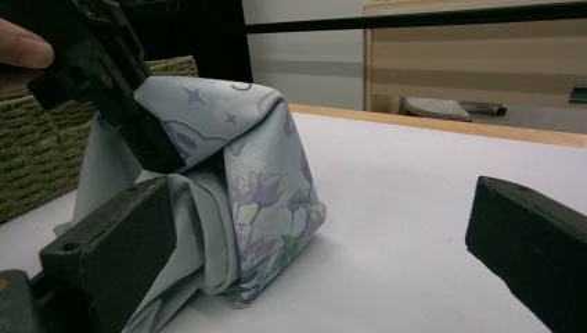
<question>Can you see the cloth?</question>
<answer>yes</answer>
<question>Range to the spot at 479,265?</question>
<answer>approx. 21.9 cm</answer>
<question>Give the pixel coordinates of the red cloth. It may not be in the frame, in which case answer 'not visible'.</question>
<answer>not visible</answer>
